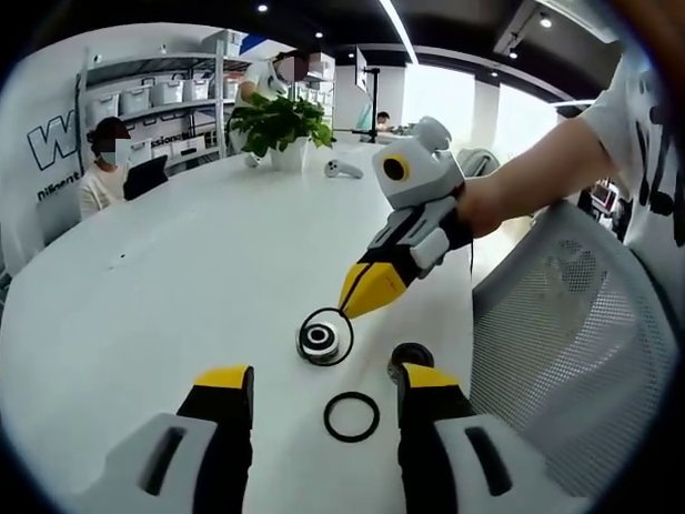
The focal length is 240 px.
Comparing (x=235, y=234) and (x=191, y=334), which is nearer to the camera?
(x=191, y=334)

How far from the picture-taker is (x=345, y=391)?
0.18 metres

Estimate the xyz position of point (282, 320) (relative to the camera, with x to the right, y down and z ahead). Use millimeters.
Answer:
(-66, 70, 247)

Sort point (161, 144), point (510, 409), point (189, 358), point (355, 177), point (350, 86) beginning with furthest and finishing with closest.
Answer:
point (350, 86) > point (161, 144) > point (355, 177) > point (189, 358) > point (510, 409)

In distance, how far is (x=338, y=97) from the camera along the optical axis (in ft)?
14.39

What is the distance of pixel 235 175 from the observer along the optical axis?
2.518ft

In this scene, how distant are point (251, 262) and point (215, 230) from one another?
0.15m

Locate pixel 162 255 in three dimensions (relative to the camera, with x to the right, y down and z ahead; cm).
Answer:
(-32.1, -0.4, 33.0)

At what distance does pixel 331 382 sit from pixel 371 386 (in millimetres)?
37

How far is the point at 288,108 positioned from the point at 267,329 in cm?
74.7

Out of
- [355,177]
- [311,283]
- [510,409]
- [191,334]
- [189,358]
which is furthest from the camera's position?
[355,177]

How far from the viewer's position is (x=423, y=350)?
0.660 ft

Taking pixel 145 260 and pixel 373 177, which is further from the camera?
pixel 373 177

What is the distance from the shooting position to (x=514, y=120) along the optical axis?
3326 mm

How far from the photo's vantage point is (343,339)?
0.765 ft

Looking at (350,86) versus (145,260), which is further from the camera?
(350,86)

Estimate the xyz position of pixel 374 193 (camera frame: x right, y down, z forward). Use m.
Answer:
(0.089, -0.175, 0.630)

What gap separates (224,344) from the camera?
0.690 feet

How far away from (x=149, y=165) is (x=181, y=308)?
80.9cm

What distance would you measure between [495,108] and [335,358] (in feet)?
19.03

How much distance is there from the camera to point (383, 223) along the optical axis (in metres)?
0.47

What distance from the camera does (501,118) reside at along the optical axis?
3.56 m

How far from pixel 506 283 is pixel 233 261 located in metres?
0.40
